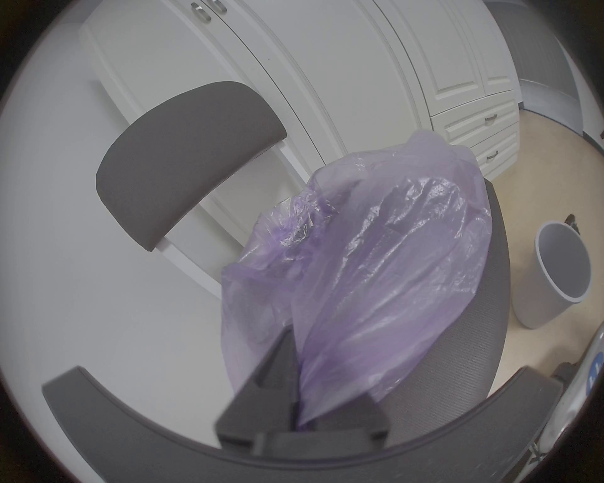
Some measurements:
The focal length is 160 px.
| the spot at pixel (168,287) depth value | 44.3 cm. |
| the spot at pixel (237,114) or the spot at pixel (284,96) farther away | The spot at pixel (284,96). |
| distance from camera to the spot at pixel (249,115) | 28.1 cm. |
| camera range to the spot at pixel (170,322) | 39.0 cm. |
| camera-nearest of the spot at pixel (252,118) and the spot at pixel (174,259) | The spot at pixel (174,259). |
